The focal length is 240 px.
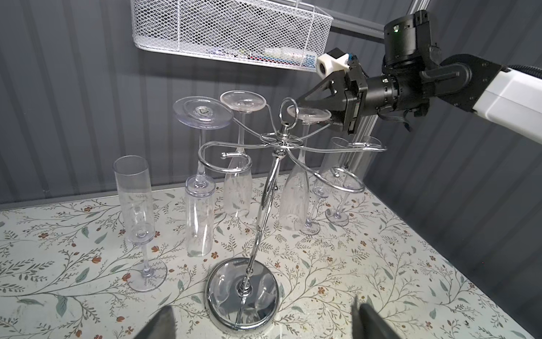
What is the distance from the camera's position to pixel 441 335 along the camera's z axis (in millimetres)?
501

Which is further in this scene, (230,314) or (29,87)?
(29,87)

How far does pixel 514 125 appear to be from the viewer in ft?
1.004

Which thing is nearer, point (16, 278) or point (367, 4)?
point (16, 278)

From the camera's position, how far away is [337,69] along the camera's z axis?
1.359 feet

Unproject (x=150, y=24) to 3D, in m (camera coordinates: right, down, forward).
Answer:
(-0.196, -0.218, 0.397)

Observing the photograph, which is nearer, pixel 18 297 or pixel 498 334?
pixel 18 297

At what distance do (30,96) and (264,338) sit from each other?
62.0 centimetres

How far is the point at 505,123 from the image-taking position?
1.023ft

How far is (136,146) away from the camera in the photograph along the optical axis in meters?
0.619

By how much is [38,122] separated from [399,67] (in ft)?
2.274

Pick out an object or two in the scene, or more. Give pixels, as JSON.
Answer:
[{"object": "wine glass rack", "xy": [242, 306]}]

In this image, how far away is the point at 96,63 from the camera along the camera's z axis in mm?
493

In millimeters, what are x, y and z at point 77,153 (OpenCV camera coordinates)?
(-455, -35, 563)

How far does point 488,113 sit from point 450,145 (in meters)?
0.477

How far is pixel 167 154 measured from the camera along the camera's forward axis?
0.670 meters

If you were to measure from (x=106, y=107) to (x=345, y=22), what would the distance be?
63.7 centimetres

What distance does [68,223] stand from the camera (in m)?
0.518
